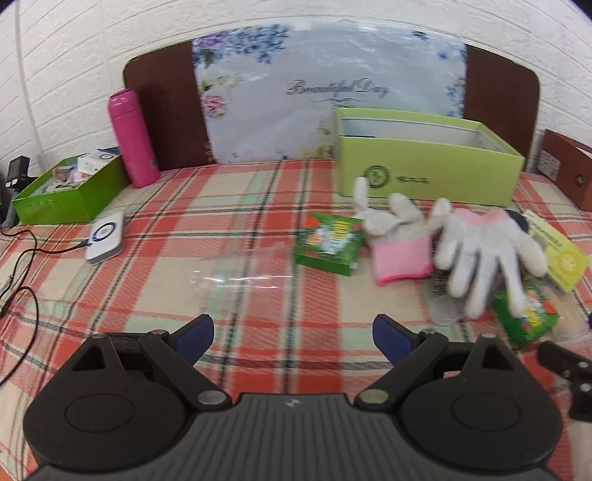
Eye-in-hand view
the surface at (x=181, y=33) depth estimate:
0.358m
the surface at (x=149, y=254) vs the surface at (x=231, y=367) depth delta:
0.107m
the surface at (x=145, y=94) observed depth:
0.420m
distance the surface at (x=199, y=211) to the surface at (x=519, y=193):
0.543m
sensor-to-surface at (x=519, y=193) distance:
0.362m
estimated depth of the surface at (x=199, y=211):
0.370m
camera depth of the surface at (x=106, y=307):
0.247m
